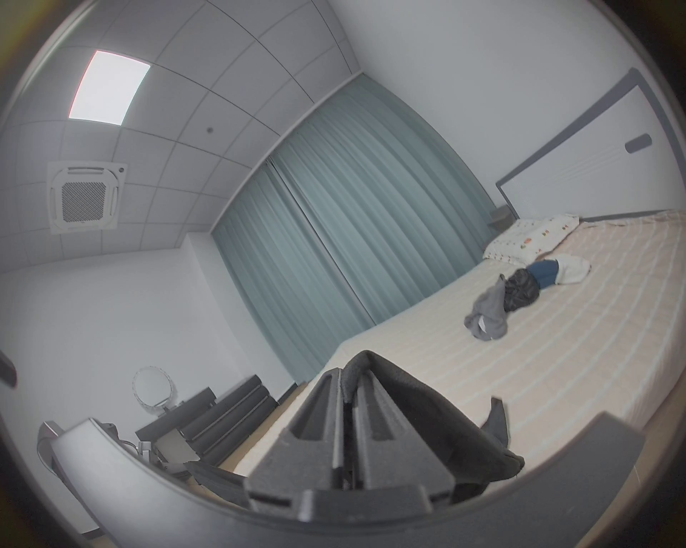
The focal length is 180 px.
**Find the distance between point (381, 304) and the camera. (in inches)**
75 in.

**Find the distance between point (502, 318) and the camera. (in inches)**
21 in.

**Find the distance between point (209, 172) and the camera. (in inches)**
71 in.

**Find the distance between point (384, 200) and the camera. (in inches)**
69 in.

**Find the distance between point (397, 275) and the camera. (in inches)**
71 in.

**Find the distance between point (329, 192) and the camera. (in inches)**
76 in.

